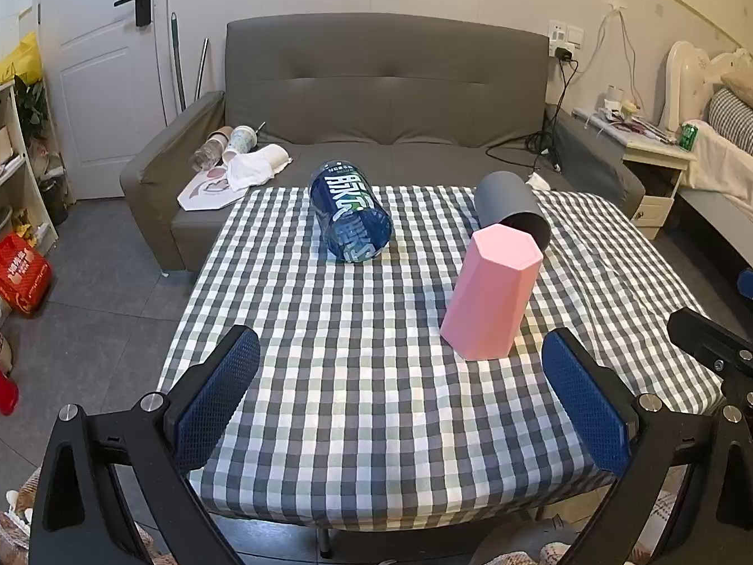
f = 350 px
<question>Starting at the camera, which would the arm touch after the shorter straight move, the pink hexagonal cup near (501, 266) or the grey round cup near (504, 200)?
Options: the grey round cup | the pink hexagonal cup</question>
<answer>the pink hexagonal cup</answer>
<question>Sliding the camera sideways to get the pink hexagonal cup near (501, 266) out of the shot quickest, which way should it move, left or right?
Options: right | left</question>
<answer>left</answer>
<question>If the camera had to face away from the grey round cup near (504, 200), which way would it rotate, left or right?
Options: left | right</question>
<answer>left</answer>
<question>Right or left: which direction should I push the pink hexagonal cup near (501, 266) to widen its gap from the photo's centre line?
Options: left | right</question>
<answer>right</answer>
